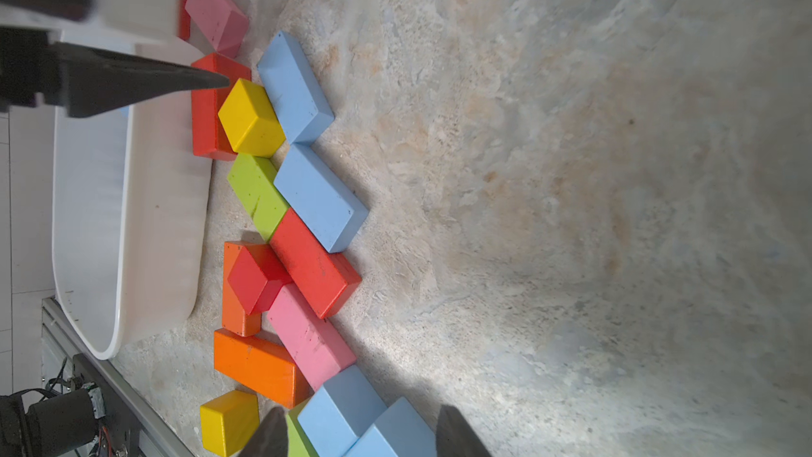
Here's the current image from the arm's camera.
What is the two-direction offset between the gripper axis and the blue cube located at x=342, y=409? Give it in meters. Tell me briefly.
You'd move 0.011 metres to the left and 0.059 metres down.
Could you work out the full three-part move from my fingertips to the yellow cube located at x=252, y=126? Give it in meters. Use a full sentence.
That's 0.068 metres to the left, 0.055 metres up and 0.139 metres forward.
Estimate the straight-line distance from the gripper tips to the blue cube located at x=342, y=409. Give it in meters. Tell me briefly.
It measures 0.077 metres.
